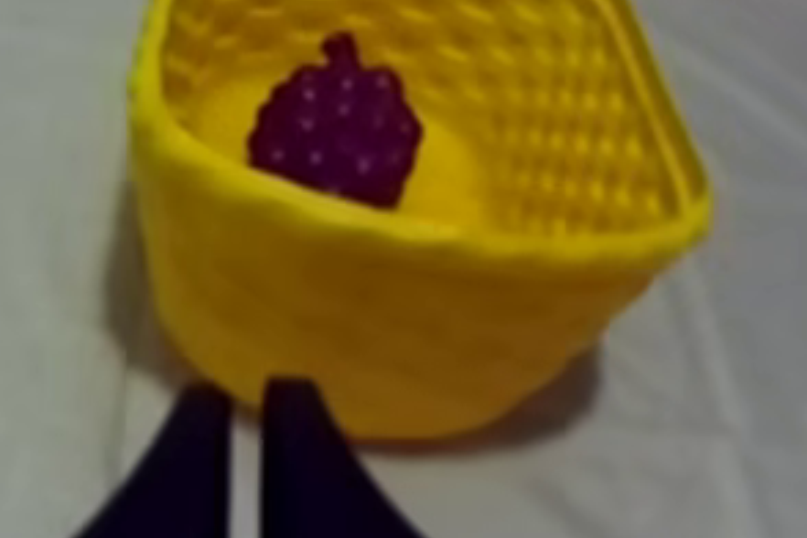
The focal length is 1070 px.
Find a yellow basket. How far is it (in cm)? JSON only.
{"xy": [426, 303], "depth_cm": 28.3}
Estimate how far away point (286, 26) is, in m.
0.47
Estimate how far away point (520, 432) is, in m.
0.36
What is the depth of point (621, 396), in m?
0.39
